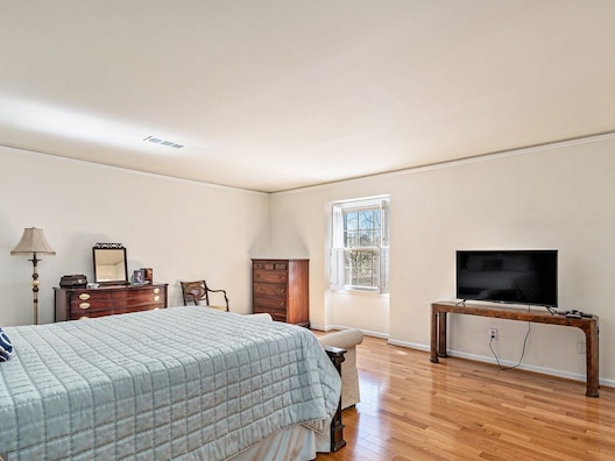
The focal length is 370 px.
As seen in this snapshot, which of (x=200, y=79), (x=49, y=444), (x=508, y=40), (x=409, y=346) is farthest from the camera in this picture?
(x=409, y=346)

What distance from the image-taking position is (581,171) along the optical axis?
12.3ft

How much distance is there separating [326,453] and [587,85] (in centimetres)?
303

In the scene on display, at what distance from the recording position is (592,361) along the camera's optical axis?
3.35m

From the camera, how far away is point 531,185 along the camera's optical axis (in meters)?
4.04

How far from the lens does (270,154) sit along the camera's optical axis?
424 cm

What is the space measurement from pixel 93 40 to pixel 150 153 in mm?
2291

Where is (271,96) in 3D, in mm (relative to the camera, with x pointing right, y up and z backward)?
(-262, 991, -2715)

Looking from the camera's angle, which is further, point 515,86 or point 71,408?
point 515,86

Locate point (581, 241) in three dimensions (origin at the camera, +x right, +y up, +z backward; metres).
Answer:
(2.78, -0.11, -3.74)

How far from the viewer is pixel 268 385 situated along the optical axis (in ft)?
6.81

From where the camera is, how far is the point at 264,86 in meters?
2.56

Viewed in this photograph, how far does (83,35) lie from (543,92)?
9.75 feet

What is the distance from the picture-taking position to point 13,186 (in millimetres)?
4038

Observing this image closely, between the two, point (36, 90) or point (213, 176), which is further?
point (213, 176)

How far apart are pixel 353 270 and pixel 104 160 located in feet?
12.7

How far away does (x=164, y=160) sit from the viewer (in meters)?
4.51

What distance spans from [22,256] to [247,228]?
323cm

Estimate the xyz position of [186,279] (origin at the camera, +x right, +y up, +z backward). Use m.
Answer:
(-1.84, -0.75, -5.62)

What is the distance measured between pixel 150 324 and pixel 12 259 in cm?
256

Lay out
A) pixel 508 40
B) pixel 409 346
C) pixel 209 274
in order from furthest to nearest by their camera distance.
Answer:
pixel 209 274
pixel 409 346
pixel 508 40

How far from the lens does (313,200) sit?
6.25 m

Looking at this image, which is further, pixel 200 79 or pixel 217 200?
pixel 217 200
